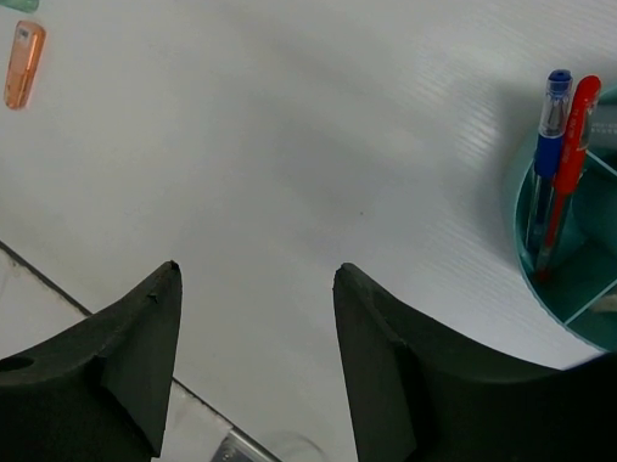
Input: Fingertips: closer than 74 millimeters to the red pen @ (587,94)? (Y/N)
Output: N.
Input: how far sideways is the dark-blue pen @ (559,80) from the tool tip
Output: About 124 millimeters to the right, I think.
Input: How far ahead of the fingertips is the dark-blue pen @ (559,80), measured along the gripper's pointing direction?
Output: Something like 84 millimeters.
